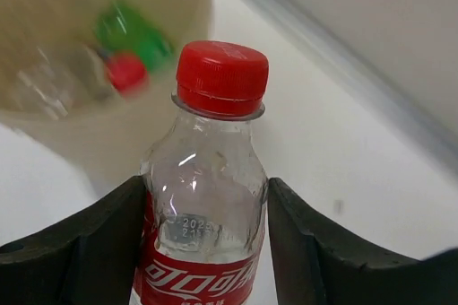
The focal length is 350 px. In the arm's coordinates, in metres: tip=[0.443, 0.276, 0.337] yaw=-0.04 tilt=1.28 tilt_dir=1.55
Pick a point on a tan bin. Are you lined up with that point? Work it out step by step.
Tan bin: at (5, 35)
Going straight down, the gripper lands at: (205, 185)
Error right in the picture ~ -0.234 m
Error up in the picture ~ 0.210 m
Picture right, in the arm's axes = (cos(yaw), sin(yaw)) = (cos(-0.04), sin(-0.04)) = (0.999, -0.040)
Picture up, in the arm's axes = (-sin(yaw), cos(yaw)) = (0.040, 0.999)
Move = error right * picture right + error up * picture up = -0.234 * (0.999, -0.040) + 0.210 * (0.040, 0.999) = (-0.225, 0.219) m
Goal = tip + move = (0.443, 0.276) + (-0.225, 0.219) = (0.218, 0.495) m
Distance to move = sqrt((-0.225)**2 + 0.219**2) = 0.314 m
Lined up (within 0.02 m)? 0.314 >= 0.02, so no
